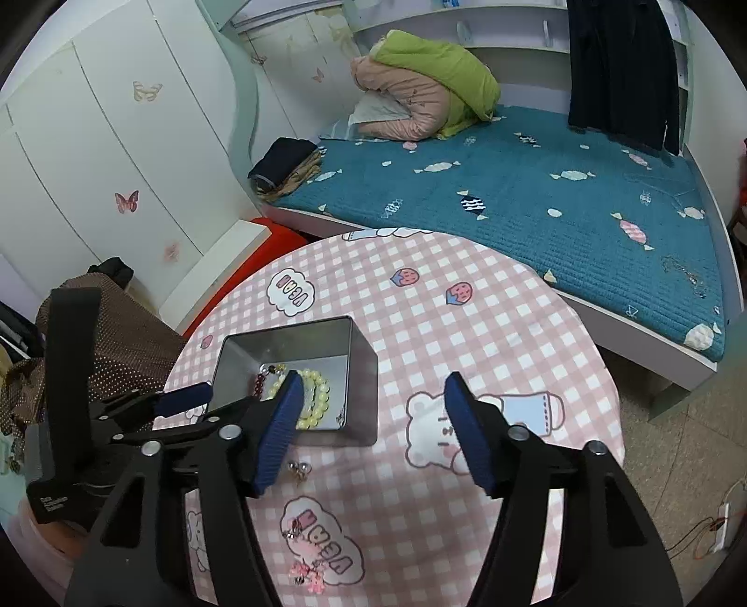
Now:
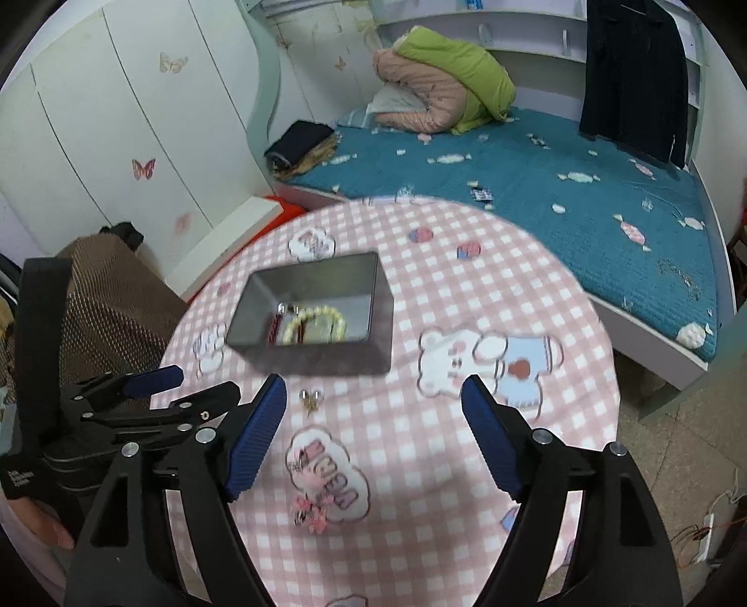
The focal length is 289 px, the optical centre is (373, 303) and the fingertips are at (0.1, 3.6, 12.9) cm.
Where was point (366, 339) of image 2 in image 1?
[344, 426]
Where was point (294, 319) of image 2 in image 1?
[277, 380]
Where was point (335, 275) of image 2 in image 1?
[312, 336]
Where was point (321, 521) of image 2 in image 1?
[319, 584]
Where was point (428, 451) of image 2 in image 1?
[419, 521]
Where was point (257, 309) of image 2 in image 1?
[237, 370]
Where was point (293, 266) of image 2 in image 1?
[267, 330]
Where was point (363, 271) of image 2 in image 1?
[339, 334]
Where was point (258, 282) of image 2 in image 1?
[234, 347]
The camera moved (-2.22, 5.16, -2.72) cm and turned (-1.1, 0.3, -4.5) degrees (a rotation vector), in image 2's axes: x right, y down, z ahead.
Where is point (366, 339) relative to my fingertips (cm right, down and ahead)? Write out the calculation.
Match in image 1: (344, 426)
Lens distortion: too large to triangulate
Estimated depth ≈ 20.7 cm
Right of the camera = (x - centre x) × depth / focal length = (366 - 373) × 20.7 / 289 = -0.5 cm
Down from the camera = (y - centre y) × depth / focal length = (339 - 303) × 20.7 / 289 = 2.6 cm
From the fingertips = (right, down, depth) - fingertips = (-0.5, 2.6, 20.7) - (0.1, 3.6, 12.9) = (-0.6, -1.0, 7.8) cm
Between the fingers? no
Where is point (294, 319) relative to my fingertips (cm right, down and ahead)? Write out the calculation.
Match in image 1: (277, 380)
Lens distortion: too large to triangulate
Estimated depth ≈ 30.5 cm
Right of the camera ≈ -8.5 cm
Down from the camera ≈ 1.7 cm
From the fingertips = (right, down, depth) - fingertips = (-8.5, 1.7, 30.5) - (0.1, 3.6, 12.9) = (-8.6, -1.9, 17.6) cm
Between the fingers? no
